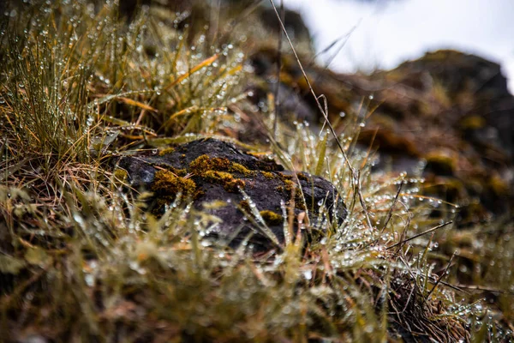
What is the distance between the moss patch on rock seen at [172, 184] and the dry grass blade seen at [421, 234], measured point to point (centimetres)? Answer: Approximately 20.4cm
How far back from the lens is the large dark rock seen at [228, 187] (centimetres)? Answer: Approximately 33.8cm
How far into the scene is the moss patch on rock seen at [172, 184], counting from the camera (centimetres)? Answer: Approximately 33.3cm
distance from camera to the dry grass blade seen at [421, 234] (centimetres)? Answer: Approximately 31.9cm
